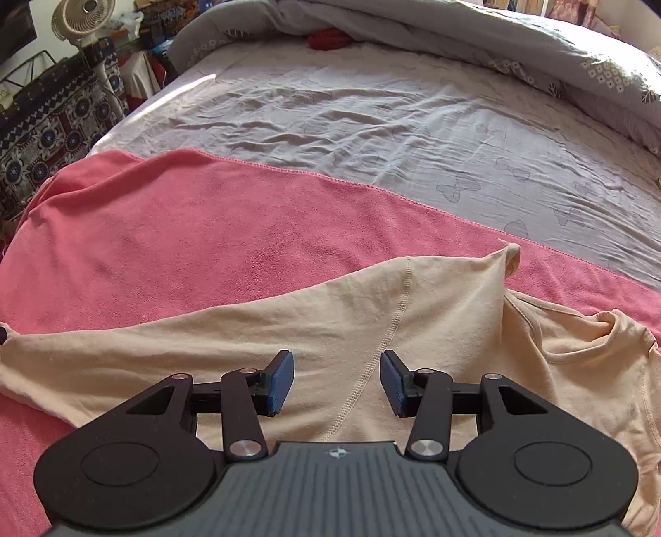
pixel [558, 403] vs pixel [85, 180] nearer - Pixel [558, 403].
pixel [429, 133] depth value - 37.7 cm.
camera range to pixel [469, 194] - 31.7 cm.
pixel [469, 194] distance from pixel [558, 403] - 23.8 cm.
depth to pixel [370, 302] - 21.5 cm.
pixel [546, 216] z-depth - 30.9 cm.
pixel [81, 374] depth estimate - 17.2 cm.
